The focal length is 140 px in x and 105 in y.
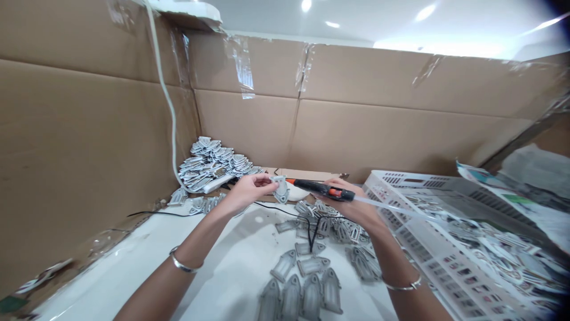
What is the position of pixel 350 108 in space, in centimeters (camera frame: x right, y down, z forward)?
(23.8, -22.7, 46.8)

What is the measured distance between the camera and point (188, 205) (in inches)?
17.94

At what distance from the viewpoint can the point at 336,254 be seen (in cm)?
34.7

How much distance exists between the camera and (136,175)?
36.4 centimetres

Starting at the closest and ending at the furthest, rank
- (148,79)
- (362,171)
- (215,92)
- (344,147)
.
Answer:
(148,79) → (215,92) → (344,147) → (362,171)

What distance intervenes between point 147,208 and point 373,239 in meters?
0.572

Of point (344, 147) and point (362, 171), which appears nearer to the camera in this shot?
point (344, 147)

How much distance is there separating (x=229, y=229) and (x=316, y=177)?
20.51 inches

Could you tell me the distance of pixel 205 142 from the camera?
19.65 inches

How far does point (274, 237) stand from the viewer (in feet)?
1.260

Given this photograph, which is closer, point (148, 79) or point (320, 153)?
point (148, 79)

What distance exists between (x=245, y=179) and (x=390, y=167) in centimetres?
64.1

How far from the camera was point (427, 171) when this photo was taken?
611mm

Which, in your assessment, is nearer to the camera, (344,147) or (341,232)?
(341,232)

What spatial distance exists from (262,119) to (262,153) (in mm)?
185

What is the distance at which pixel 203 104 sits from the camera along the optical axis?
48.8 centimetres

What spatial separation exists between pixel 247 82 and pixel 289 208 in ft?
1.863

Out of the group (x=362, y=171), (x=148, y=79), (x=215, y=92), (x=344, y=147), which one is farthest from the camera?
(x=362, y=171)

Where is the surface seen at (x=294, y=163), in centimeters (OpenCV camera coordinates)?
(6.9, 2.0, 61.7)

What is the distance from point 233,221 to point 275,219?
0.127m

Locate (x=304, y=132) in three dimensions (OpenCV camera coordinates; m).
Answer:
(0.094, -0.139, 0.527)

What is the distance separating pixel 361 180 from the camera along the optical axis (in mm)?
665

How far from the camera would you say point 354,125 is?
506mm
